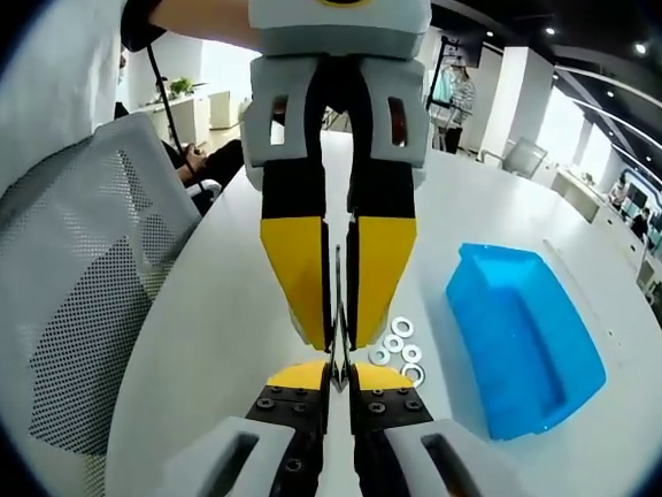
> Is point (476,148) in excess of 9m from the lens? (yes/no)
no
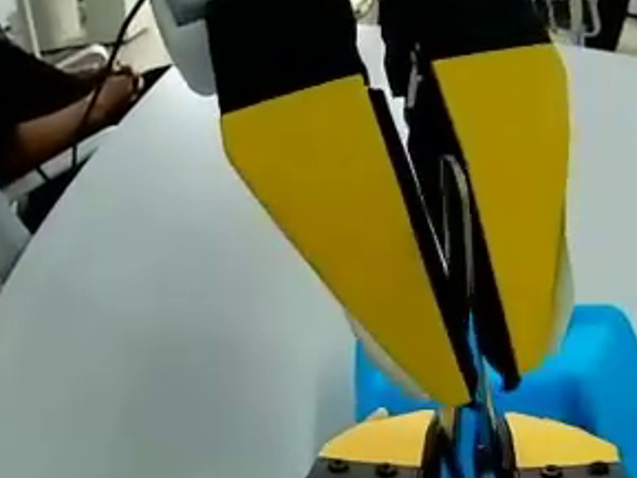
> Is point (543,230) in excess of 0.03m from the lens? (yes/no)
yes
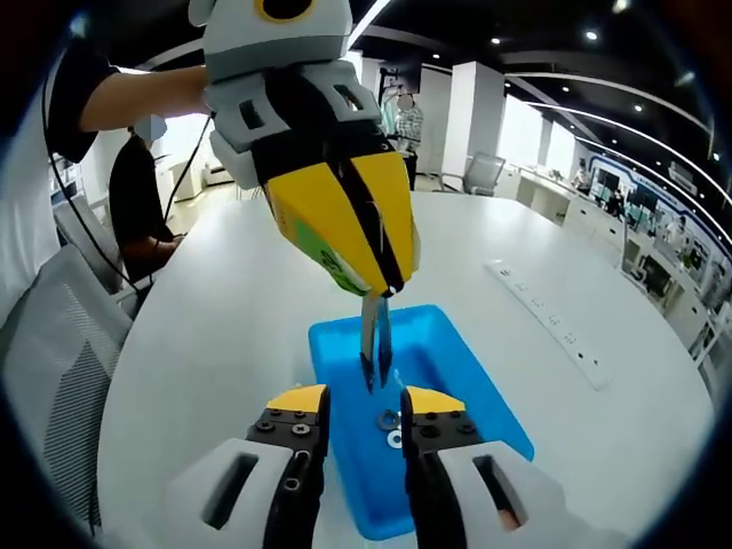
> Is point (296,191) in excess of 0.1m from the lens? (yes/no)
no
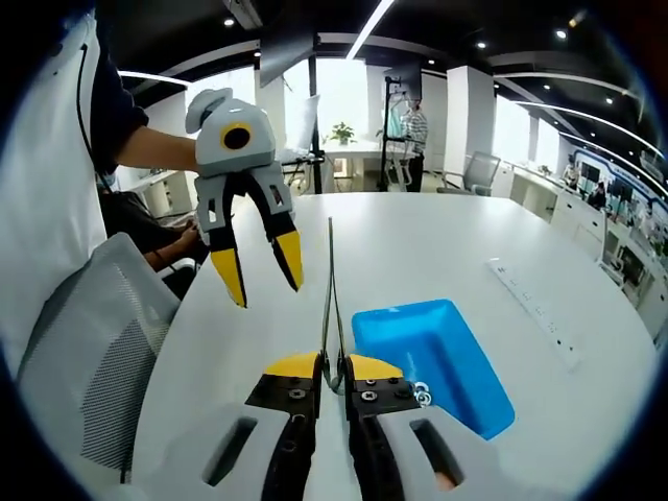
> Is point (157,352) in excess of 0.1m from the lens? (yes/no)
yes
